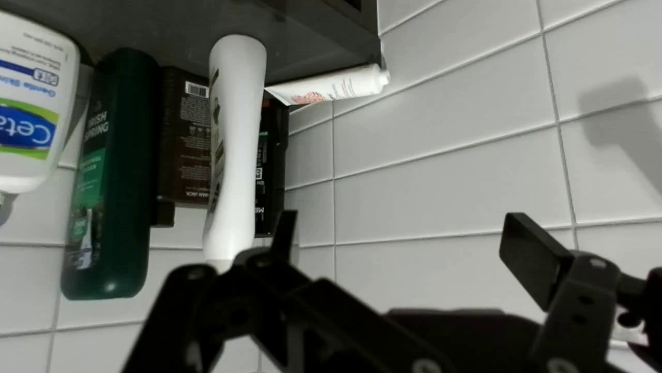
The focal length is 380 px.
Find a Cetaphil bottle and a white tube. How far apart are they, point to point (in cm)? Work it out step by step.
Cetaphil bottle: at (31, 108), depth ≈ 30.1 cm
White tube: at (331, 85), depth ≈ 38.3 cm
Difference across the image ≈ 24.1 cm
Depth difference = 38.3 − 30.1 = 8.2 cm
Total distance = √(difference across the image² + depth difference²) = √(24.1² + 8.2²) = 25.5 cm
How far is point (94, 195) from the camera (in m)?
0.319
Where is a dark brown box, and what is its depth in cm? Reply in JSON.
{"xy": [186, 134], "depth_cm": 38.4}
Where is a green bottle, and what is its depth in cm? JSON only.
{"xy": [110, 175], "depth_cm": 32.1}
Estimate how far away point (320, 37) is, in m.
0.342
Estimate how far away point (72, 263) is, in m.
0.313
